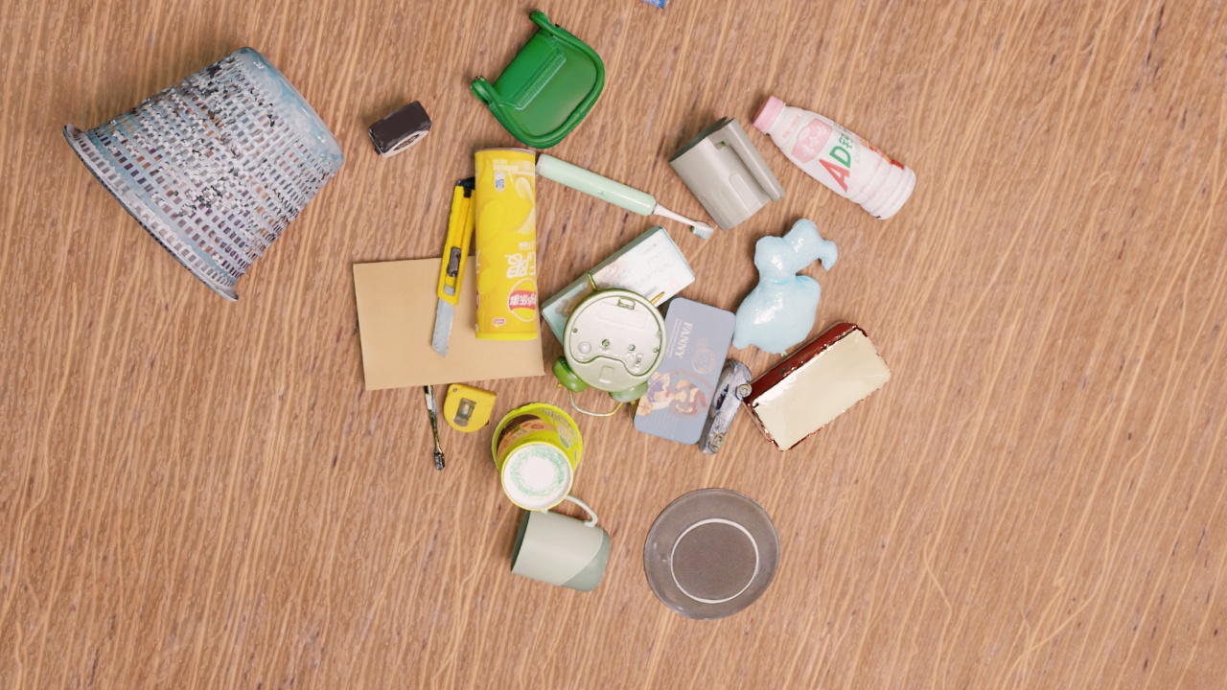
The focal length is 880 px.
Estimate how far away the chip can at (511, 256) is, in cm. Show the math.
Edges: (505, 148), (507, 341)
Physical size parallel to the image plane ≈ 21.9 cm
Size in the image = √((507 − 505)² + (341 − 148)²) = 193 px
Distance from the camera = focal length × physical size ÷ size in the image = 880 × 21.9 ÷ 193 = 99.9 cm
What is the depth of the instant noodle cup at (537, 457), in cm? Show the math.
Edges: (537, 402), (537, 511)
Physical size parallel to the image plane ≈ 12.7 cm
Size in the image = 511 − 402 = 109 px
Distance from the camera = focal length × physical size ÷ size in the image = 880 × 12.7 ÷ 109 = 102.5 cm
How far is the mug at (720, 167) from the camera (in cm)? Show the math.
Edges: (697, 134), (753, 215)
Physical size parallel to the image plane ≈ 11.1 cm
Size in the image = √((753 − 697)² + (215 − 134)²) = 98 px
Distance from the camera = focal length × physical size ÷ size in the image = 880 × 11.1 ÷ 98 = 99.7 cm
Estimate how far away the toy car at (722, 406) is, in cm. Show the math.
Edges: (742, 363), (710, 454)
Physical size parallel to the image plane ≈ 11.8 cm
Size in the image = √((742 − 710)² + (454 − 363)²) = 96 px
Distance from the camera = focal length × physical size ÷ size in the image = 880 × 11.8 ÷ 96 = 108.2 cm
